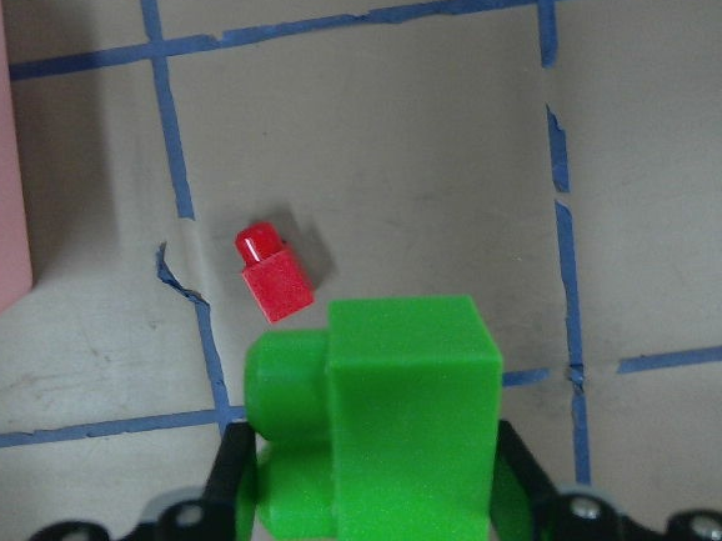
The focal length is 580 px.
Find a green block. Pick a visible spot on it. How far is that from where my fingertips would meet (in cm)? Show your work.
Where the fingertips would meet: pixel (368, 454), depth ~ 16.0 cm
Green block: pixel (376, 409), depth ~ 12.8 cm
Forward = object depth - fingertip depth = 12.8 - 16.0 = -3.2 cm
Right of the fingertips ~ 0.0 cm
Down from the fingertips ~ -2.2 cm
Distance = sqrt(forward**2 + right**2 + down**2) = sqrt((-3.2)**2 + 0.0**2 + (-2.2)**2) = 3.9 cm
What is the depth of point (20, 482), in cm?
40.4
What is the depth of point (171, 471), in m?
0.40
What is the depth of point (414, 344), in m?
0.13
